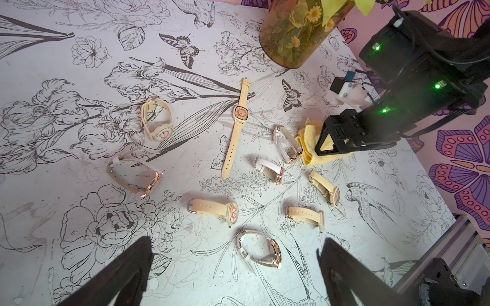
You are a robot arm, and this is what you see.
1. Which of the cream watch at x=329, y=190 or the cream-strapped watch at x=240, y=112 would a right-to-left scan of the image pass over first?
The cream watch.
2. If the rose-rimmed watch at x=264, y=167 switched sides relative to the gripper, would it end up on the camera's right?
No.
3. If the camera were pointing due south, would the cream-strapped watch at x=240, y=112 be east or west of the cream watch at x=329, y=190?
East.
